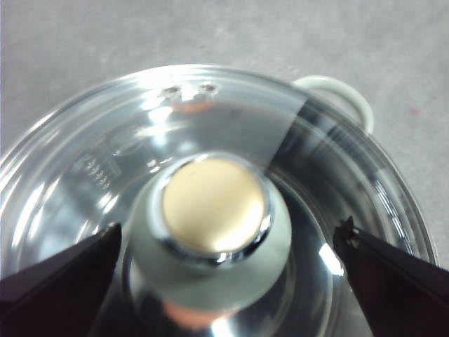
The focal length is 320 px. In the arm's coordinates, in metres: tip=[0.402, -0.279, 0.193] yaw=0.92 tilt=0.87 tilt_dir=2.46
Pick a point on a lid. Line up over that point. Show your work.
Lid: at (105, 150)
Where the gripper would land: (229, 233)
Error right in the image ≈ -0.075 m
Error up in the image ≈ 0.067 m
Image right, in the arm's axes = (cos(yaw), sin(yaw)) = (cos(0.92), sin(0.92)) = (0.606, 0.796)
Image up, in the arm's axes = (-sin(yaw), cos(yaw)) = (-0.796, 0.606)
Move = error right · image right + error up · image up = -0.075 · (0.606, 0.796) + 0.067 · (-0.796, 0.606) = (-0.099, -0.019) m
New position = tip + move = (0.402, -0.279) + (-0.099, -0.019) = (0.303, -0.298) m
Distance to move = √((-0.099)² + (-0.019)²) = 0.101 m
Lined up to begin with (within 0.02 m)? 0.101 ≥ 0.02, so no
